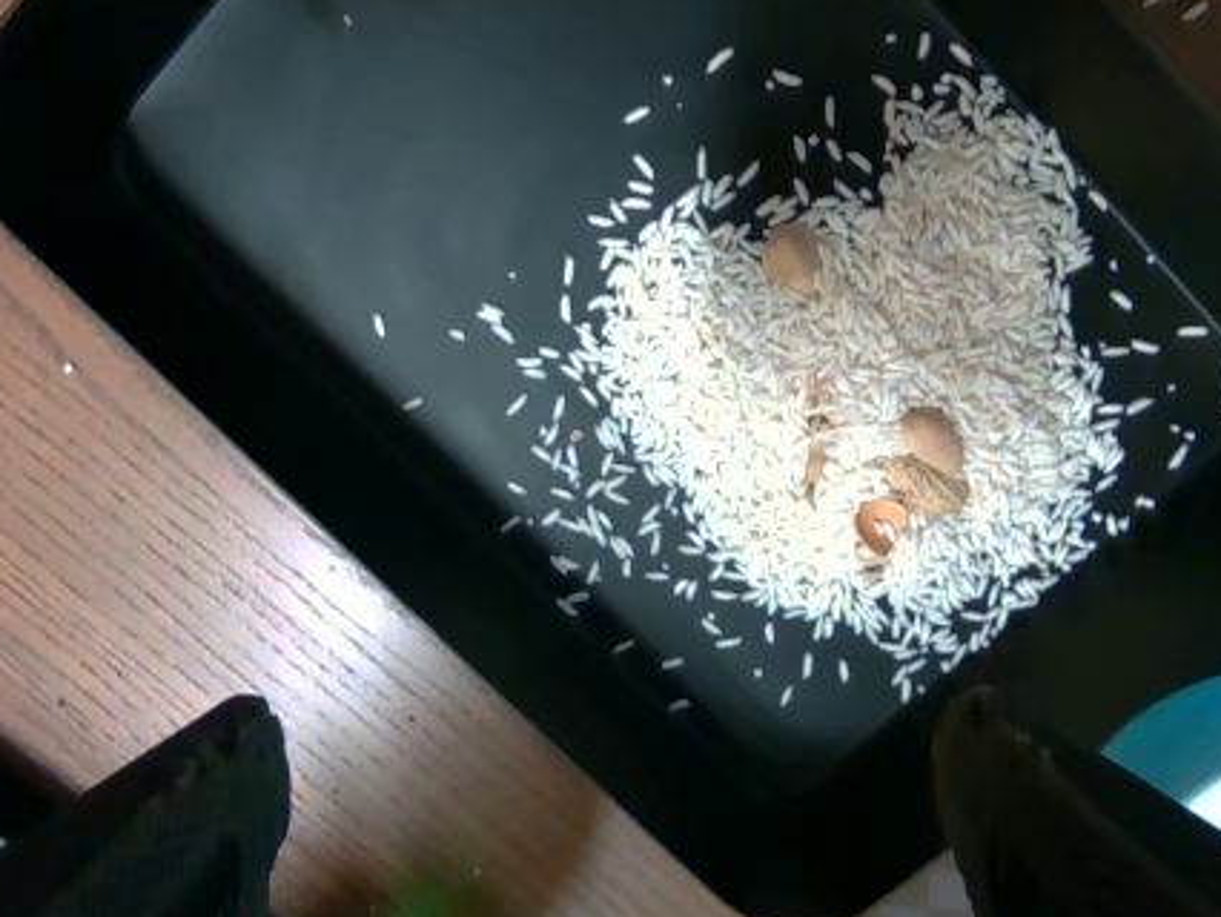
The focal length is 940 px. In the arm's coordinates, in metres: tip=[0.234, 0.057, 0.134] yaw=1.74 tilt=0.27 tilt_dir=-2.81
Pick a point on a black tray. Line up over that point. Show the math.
Black tray: at (339, 130)
Spot straight below the gripper: (625, 444)
Gap right in the picture: about -0.070 m
Gap up in the picture: about 0.076 m
Picture right, in the arm's axes = (cos(yaw), sin(yaw)) = (cos(1.74), sin(1.74)) = (-0.168, 0.986)
Picture up, in the arm's axes = (-sin(yaw), cos(yaw)) = (-0.986, -0.168)
Move = gap right * picture right + gap up * picture up = -0.070 * (-0.168, 0.986) + 0.076 * (-0.986, -0.168) = (-0.063, -0.082) m
New position = tip + move = (0.234, 0.057) + (-0.063, -0.082) = (0.171, -0.025) m
Length of the move = sqrt((-0.063)^2 + (-0.082)^2) = 0.103 m
Lined up already (within 0.02 m)? 0.103 >= 0.02, so no
